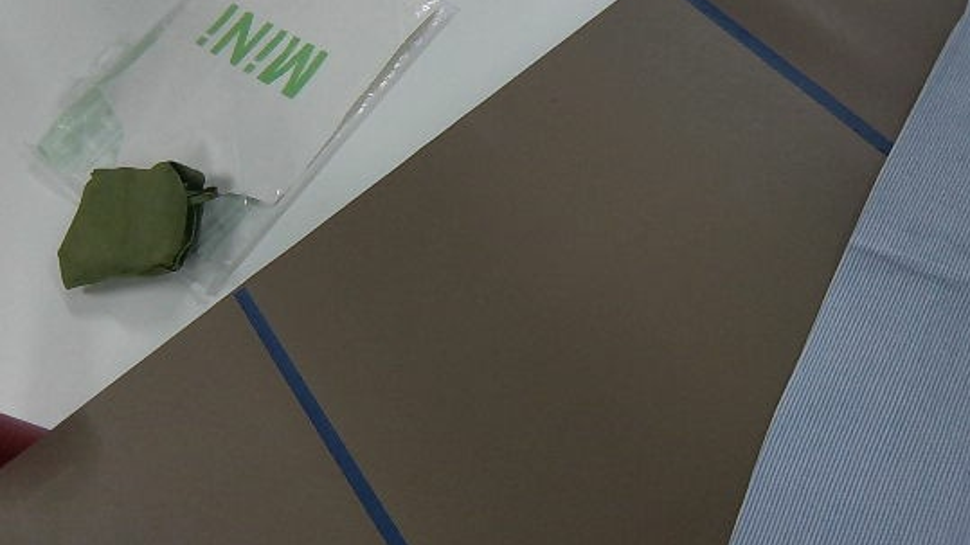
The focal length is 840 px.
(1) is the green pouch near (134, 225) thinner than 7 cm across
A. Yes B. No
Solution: B
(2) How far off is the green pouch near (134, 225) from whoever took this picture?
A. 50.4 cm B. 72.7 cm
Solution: B
